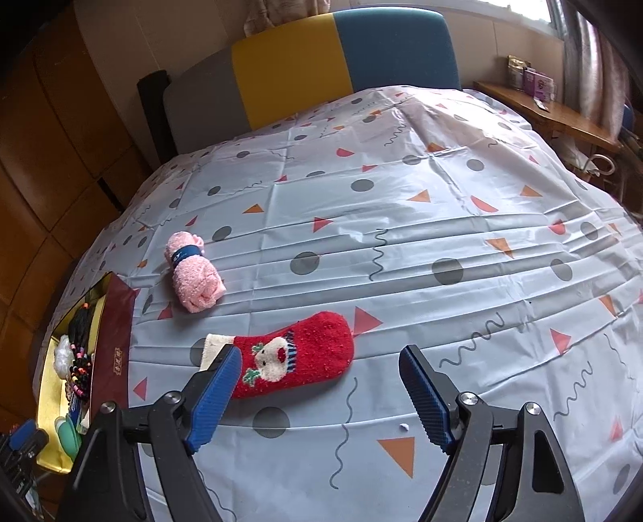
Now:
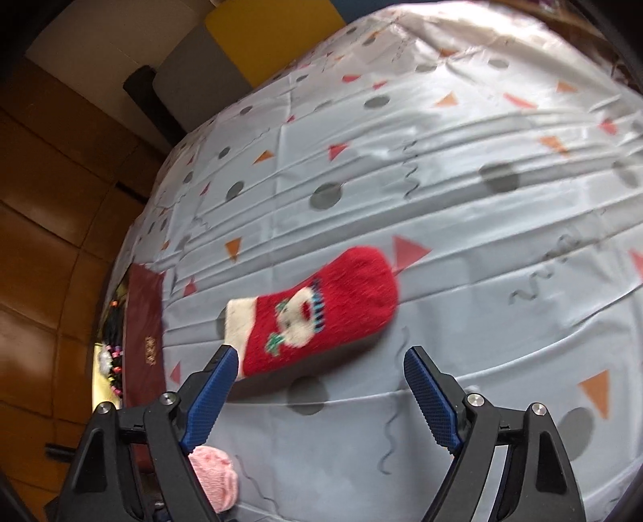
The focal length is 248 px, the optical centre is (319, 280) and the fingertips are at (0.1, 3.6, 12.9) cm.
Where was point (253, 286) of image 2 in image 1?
[231, 326]
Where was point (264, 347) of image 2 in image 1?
[241, 378]
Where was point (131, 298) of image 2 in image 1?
[106, 305]
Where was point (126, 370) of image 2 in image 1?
[95, 373]
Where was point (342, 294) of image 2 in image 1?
[311, 346]
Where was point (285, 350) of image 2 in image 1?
[260, 383]
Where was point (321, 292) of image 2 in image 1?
[294, 342]
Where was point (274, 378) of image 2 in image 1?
[244, 405]
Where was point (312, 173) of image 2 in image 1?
[295, 238]
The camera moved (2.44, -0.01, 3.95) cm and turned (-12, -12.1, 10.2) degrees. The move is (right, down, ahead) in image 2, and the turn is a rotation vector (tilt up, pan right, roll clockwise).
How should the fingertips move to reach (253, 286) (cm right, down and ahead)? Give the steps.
Same point in image 1: (231, 326)
Lens distortion: too large to triangulate
Estimated depth ≈ 20.0 cm
Right of the camera ≈ -5.5 cm
Down from the camera ≈ 0.5 cm
From the fingertips = (right, down, depth) - fingertips = (-5.5, 0.5, 20.0) - (0.1, 3.6, 12.9) = (-5.6, -3.1, 7.1) cm
Would the fingertips close on that exact spot? no
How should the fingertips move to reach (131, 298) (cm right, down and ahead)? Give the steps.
Same point in image 1: (106, 305)
Lens distortion: too large to triangulate
Estimated depth ≈ 23.6 cm
Right of the camera ≈ -22.9 cm
Down from the camera ≈ 2.1 cm
From the fingertips = (right, down, depth) - fingertips = (-22.9, 2.1, 23.6) - (0.1, 3.6, 12.9) = (-23.0, -1.5, 10.7) cm
Would the fingertips close on that exact spot? no
